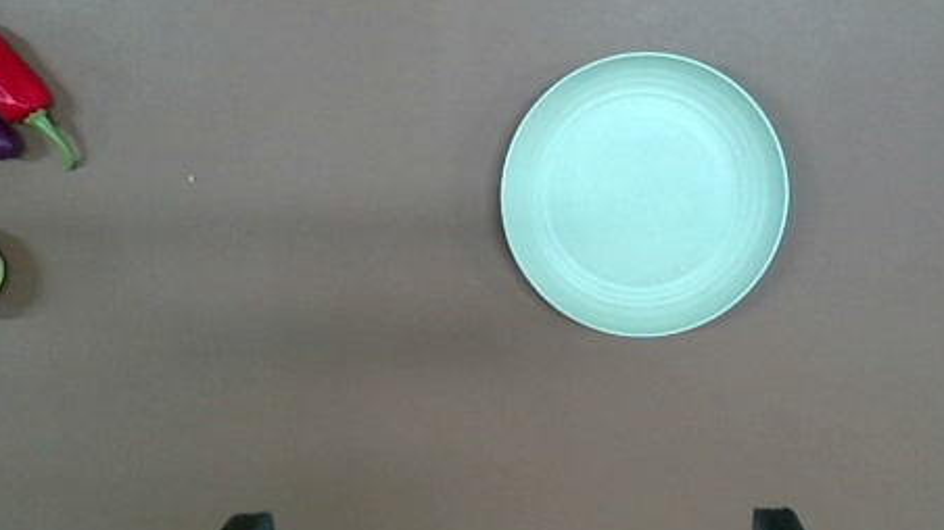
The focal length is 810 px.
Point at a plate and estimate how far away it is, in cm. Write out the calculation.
Pixel: (644, 190)
Edges: (502, 195), (788, 195)
Span in the image = 788 − 502 = 286 px
Real span ≈ 22.5 cm
Distance from the camera = focal length × real span ÷ span in the image = 810 × 22.5 ÷ 286 = 63.7 cm
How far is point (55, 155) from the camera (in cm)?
65.9
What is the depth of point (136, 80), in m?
0.647
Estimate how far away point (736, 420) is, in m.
0.687
